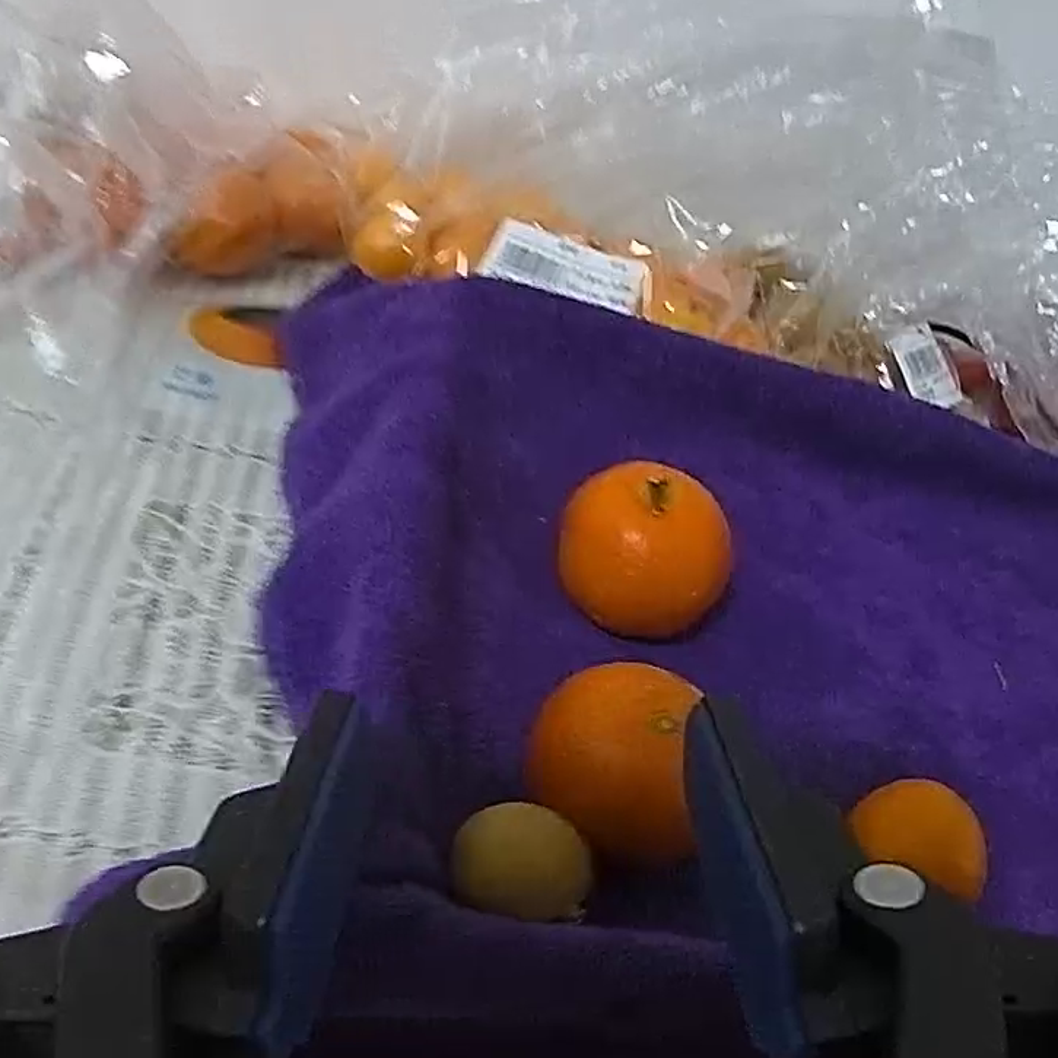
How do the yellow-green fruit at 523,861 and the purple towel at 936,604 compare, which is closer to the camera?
Pretty sure it's the yellow-green fruit.
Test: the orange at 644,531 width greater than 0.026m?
Yes.
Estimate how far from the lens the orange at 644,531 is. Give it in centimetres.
Maybe 20.0cm.
